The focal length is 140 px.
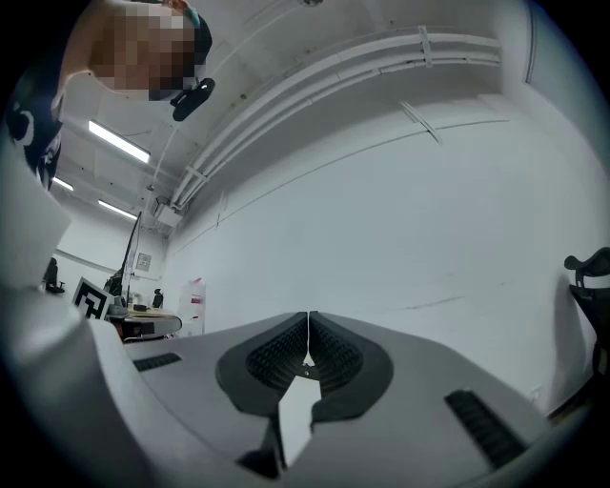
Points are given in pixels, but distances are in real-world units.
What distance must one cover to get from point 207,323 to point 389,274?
1.84 meters

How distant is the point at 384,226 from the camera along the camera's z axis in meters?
0.73

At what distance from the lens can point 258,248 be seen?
1189 mm

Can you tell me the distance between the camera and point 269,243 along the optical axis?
1.14 meters

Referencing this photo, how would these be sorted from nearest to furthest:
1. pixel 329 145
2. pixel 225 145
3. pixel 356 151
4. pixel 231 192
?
pixel 356 151
pixel 329 145
pixel 225 145
pixel 231 192

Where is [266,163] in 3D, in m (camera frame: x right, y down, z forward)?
(-0.519, -0.984, 1.639)

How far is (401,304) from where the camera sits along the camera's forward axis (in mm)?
572

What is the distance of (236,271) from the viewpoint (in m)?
1.26

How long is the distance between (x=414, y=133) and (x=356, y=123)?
56.0 centimetres

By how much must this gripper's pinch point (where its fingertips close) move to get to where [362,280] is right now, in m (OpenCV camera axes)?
(0.289, 0.147, 0.596)

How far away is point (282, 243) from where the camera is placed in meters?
1.06

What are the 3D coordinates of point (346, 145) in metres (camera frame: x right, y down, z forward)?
(0.324, -0.812, 1.058)

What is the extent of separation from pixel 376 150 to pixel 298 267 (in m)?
1.01

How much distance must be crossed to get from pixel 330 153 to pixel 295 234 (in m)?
0.76

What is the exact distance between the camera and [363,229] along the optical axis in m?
0.78

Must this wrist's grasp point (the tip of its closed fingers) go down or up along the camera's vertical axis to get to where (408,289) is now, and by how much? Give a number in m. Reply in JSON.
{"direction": "down", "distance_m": 0.168}

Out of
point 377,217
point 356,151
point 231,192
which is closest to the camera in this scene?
point 377,217

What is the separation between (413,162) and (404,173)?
117mm

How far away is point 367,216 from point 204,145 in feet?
9.24

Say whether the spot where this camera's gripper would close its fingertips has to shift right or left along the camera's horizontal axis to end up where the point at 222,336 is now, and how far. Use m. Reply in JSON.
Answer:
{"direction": "left", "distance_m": 0.035}

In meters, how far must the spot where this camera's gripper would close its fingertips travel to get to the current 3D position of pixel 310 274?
0.78

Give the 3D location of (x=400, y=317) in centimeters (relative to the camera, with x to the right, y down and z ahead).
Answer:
(43.0, 35.2, 55.5)

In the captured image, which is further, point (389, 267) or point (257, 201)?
point (257, 201)

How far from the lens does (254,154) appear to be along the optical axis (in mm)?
1957

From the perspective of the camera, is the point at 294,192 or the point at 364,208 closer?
the point at 364,208

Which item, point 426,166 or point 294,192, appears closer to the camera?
point 426,166

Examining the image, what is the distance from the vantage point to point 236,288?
3.915ft
